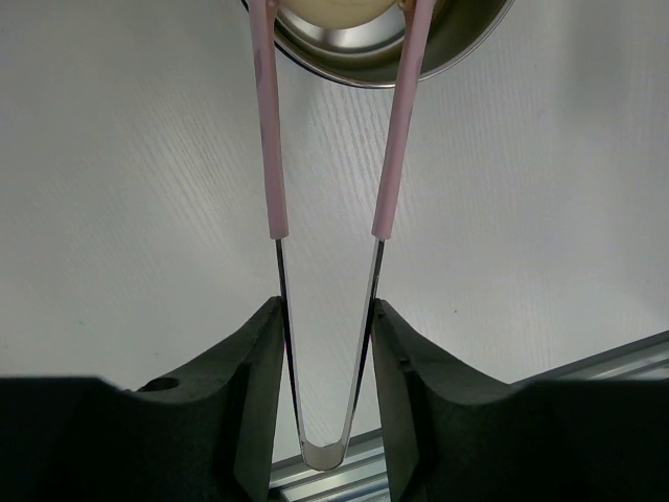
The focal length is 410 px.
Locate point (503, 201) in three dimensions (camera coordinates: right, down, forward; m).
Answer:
(0.111, -0.036, 0.270)

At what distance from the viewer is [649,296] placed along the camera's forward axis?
0.334 m

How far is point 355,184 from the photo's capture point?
0.821 feet

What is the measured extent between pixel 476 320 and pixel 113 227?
0.861ft

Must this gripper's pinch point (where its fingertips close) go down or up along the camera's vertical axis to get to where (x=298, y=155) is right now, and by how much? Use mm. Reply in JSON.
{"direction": "up", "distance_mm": 77}

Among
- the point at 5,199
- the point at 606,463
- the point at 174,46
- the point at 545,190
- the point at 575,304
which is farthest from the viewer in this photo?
the point at 575,304

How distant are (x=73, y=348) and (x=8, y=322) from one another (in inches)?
1.61

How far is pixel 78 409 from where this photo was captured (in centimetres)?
3.3

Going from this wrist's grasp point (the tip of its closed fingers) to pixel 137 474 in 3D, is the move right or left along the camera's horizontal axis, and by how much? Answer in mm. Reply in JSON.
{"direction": "left", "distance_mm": 19}

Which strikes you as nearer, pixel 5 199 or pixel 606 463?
pixel 606 463

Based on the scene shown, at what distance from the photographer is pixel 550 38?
0.740 ft

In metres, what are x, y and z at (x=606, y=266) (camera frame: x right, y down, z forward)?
(0.209, 0.009, 0.311)

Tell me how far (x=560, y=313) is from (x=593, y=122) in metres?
0.151

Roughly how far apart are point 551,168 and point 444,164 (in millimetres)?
74

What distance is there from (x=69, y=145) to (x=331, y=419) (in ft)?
0.907

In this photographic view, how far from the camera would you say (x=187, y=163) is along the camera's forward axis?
0.229 meters

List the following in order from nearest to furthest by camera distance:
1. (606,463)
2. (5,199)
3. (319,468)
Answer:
(606,463) → (5,199) → (319,468)

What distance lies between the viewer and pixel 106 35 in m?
0.195

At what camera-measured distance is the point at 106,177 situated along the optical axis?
0.226 metres

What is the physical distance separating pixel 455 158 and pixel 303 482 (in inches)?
12.65

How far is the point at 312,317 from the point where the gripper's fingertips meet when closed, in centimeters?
14.7

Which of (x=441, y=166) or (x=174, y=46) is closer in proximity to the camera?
(x=174, y=46)

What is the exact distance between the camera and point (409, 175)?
0.827 feet

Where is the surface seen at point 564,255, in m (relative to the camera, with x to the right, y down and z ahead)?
(0.170, 0.001, 0.300)

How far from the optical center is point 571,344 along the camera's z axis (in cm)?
34.7

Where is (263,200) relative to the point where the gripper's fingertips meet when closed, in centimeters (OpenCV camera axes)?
(-4.2, -5.2, 9.7)

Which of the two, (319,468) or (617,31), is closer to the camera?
(617,31)
